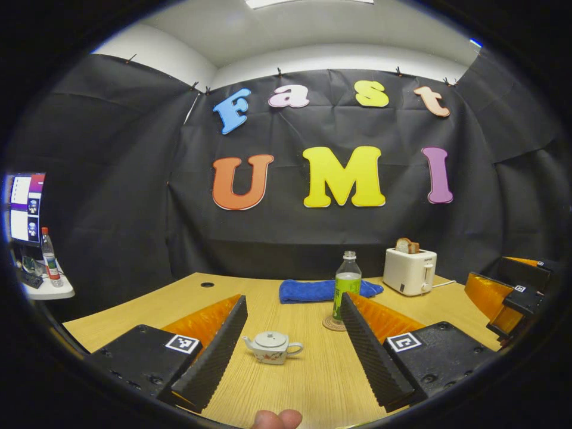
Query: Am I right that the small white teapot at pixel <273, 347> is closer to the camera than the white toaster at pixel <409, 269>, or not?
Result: yes
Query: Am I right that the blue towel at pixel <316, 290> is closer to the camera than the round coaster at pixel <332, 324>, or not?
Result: no
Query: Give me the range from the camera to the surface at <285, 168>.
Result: Close to 81.7 cm.
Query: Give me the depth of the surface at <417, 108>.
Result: Roughly 66.8 cm.
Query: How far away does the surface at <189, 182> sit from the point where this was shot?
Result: The camera is 87.4 cm from the surface at <189, 182>.
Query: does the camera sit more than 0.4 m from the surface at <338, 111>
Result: yes
